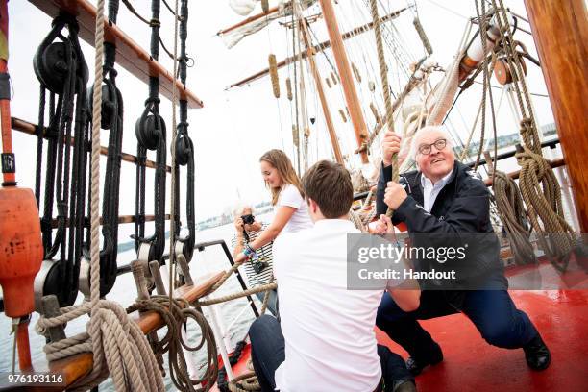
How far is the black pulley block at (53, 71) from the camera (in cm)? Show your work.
Edge pixels: (55, 41), (55, 93)
Real size ≈ 18.9 cm
Apparent size = 93 - 41 = 52 px
Focal length ≈ 340 px
Distance = focal length · real size / apparent size = 340 · 18.9 / 52 = 123.6 cm
